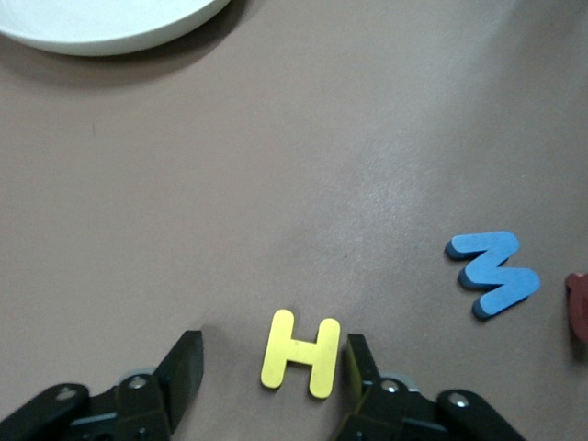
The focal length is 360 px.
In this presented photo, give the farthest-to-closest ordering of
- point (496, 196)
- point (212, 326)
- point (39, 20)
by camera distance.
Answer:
point (39, 20) > point (496, 196) > point (212, 326)

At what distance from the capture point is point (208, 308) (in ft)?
0.533

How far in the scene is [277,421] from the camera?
0.473 feet

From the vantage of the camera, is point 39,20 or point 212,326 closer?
point 212,326

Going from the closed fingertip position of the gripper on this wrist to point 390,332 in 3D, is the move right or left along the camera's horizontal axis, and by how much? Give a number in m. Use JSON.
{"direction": "right", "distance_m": 0.052}

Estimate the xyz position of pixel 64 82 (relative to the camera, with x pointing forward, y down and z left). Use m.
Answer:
(0.217, -0.088, 0.143)

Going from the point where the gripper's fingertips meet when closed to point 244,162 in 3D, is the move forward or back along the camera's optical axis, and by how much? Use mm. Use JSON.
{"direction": "forward", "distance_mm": 29}

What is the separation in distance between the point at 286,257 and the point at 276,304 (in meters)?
0.023

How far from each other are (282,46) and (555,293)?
0.206 m

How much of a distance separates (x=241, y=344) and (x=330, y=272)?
0.171 ft

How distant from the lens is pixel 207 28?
0.235 m

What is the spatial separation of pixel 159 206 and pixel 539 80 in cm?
23.5

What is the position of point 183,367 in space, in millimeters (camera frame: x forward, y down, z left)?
(134, 54, 43)

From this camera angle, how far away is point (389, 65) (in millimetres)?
221

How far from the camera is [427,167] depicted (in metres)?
0.192

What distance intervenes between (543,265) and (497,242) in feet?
0.087

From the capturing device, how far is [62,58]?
0.225 meters

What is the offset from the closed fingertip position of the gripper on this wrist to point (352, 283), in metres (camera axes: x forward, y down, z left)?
(0.003, -0.035, -0.036)

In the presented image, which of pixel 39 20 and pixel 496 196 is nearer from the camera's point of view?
pixel 496 196

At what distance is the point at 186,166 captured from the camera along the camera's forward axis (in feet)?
0.631

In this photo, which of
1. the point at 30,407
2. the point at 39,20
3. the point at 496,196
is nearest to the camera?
the point at 30,407

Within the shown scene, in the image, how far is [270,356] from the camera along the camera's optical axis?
148mm

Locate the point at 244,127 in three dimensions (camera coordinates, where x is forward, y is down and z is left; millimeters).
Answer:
(203, -55, 30)

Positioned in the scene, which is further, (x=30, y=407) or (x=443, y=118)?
(x=443, y=118)

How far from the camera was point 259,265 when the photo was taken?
17.0cm

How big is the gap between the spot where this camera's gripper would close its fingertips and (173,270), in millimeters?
63

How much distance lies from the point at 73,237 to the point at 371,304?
14.9cm
